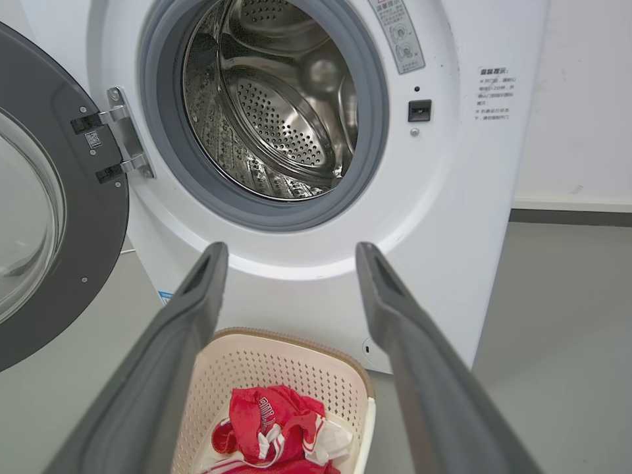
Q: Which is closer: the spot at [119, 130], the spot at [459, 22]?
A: the spot at [459, 22]
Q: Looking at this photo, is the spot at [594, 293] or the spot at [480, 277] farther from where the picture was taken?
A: I'd go with the spot at [594, 293].
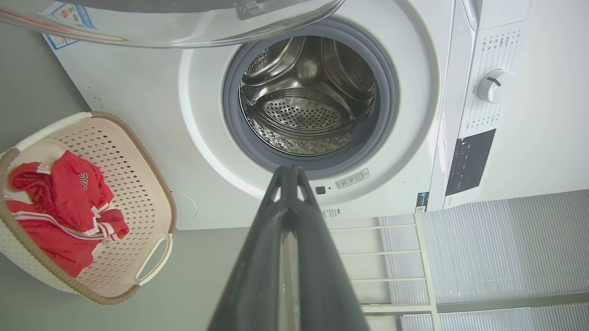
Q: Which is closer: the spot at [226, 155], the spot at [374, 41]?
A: the spot at [374, 41]
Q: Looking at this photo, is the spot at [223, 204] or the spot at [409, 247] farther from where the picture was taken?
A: I'd go with the spot at [409, 247].
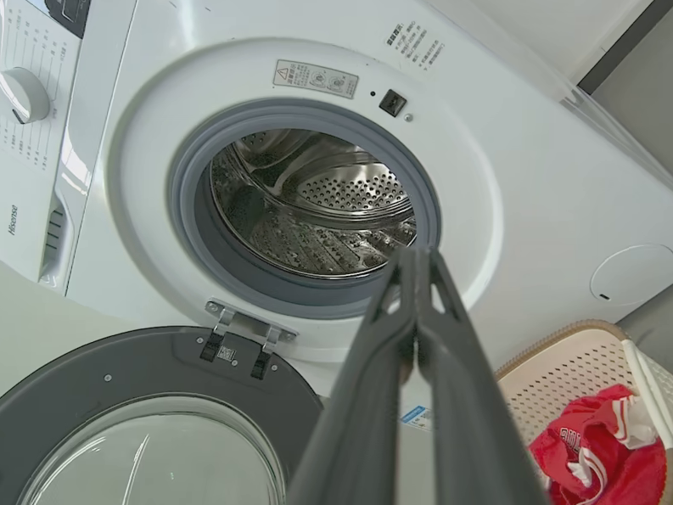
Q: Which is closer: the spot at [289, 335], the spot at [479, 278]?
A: the spot at [479, 278]
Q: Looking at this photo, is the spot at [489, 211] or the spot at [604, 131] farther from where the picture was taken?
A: I'd go with the spot at [489, 211].
